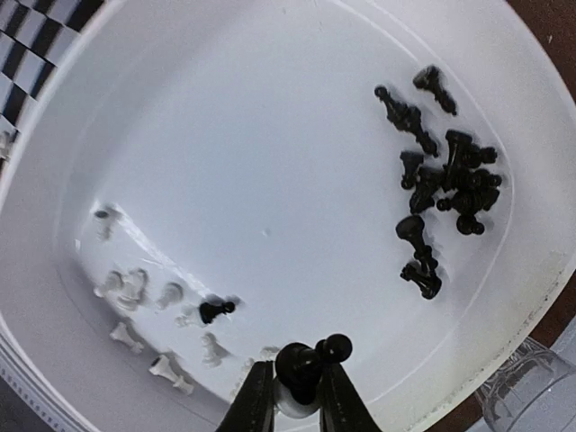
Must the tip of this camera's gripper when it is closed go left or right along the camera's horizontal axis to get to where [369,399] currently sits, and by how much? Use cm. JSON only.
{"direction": "right", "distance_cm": 5.2}

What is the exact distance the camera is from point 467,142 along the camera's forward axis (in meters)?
0.17

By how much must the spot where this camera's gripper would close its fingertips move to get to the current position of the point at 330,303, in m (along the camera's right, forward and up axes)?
(0.025, 0.113, -0.008)

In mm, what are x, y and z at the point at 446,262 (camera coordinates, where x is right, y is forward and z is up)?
(109, 196, -35)

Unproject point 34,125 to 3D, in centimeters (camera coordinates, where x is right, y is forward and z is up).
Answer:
(-13.5, 11.5, 4.6)

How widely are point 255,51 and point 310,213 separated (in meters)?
0.11

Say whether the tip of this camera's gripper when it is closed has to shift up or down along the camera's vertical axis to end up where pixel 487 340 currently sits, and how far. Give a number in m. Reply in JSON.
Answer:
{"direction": "down", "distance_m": 0.018}

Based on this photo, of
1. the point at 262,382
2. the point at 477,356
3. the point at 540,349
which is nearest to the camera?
the point at 262,382

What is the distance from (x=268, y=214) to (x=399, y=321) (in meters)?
0.12

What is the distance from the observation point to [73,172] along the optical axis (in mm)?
167

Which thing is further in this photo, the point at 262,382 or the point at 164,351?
the point at 164,351

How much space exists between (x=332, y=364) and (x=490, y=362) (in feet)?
0.36

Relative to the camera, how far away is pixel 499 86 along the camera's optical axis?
5.57 inches

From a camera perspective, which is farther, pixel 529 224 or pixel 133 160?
pixel 133 160

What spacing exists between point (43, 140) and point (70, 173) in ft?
0.13

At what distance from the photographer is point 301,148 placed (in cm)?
19.0

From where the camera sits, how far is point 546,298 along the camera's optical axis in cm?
12.2

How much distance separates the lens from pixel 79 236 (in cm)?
20.1

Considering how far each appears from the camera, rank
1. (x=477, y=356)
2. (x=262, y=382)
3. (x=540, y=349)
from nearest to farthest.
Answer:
1. (x=262, y=382)
2. (x=477, y=356)
3. (x=540, y=349)

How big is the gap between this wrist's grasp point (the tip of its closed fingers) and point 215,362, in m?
0.14

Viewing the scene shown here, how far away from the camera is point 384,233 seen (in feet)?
0.65

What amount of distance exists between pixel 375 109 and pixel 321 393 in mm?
166

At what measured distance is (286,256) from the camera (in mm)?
201

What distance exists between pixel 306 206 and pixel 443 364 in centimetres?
13.4

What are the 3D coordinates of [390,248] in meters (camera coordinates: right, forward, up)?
(0.066, 0.198, -0.024)

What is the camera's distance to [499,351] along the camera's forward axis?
0.13 meters
